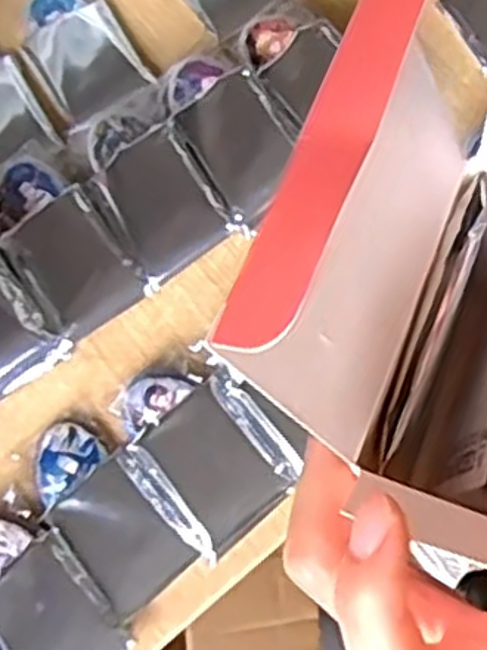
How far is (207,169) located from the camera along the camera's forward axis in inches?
28.50

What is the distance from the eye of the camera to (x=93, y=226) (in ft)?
2.321

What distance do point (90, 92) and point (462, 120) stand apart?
325mm

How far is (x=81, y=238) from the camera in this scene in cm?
72.1

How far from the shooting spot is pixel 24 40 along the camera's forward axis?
780mm

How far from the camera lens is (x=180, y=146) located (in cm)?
71.1

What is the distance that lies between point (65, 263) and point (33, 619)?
10.54 inches

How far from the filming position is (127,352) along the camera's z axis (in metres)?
0.748

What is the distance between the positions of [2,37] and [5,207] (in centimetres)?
17.2

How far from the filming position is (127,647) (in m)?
0.702

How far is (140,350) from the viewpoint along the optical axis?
74.7 cm

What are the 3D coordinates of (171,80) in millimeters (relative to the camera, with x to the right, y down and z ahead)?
(-59, -204, 729)

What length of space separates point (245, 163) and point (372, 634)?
0.585 m

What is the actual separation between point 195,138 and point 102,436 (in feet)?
0.824

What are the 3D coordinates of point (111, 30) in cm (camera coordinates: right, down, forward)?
(-11.5, -25.9, 77.3)

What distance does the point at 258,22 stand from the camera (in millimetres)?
738

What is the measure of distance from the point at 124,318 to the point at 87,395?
0.223ft

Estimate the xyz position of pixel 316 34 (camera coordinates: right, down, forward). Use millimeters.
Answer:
(61, -246, 728)
